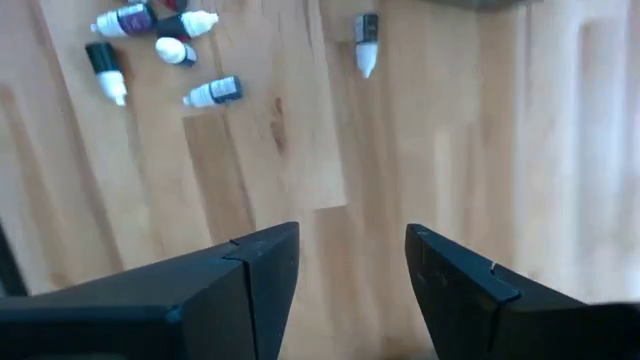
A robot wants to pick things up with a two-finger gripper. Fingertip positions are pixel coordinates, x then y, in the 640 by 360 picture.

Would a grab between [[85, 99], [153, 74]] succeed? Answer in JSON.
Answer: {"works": true}

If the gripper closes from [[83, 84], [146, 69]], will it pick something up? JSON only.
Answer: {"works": true}

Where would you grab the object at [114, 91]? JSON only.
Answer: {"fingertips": [[91, 80], [136, 69]]}

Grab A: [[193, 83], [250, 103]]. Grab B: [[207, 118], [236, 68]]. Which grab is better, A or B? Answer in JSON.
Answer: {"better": "B", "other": "slips"}

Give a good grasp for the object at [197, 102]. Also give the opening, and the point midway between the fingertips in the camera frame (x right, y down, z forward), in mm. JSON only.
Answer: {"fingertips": [[215, 73], [223, 111]], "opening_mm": 31, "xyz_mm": [-89, -76, 275]}

